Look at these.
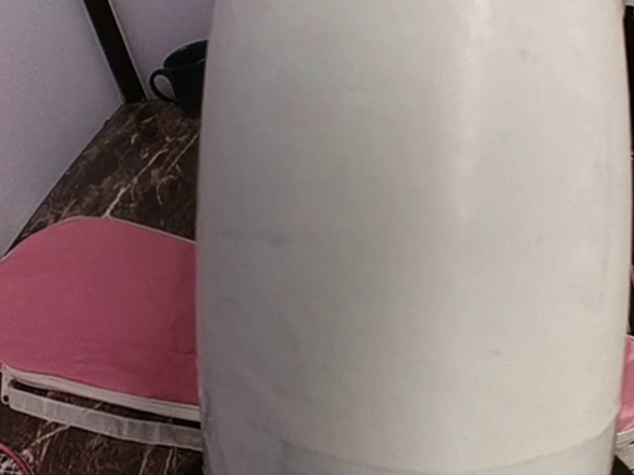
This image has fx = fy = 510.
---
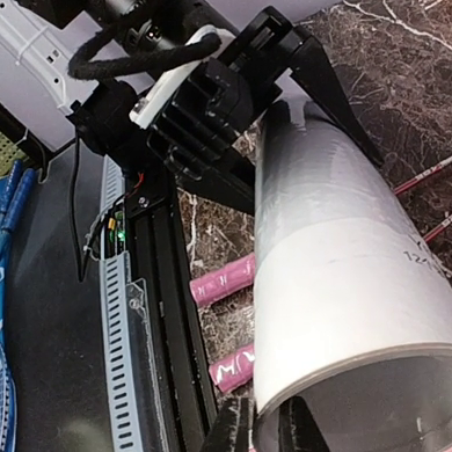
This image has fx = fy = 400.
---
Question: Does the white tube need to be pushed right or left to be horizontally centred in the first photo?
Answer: Left.

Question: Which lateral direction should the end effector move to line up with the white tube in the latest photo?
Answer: Right.

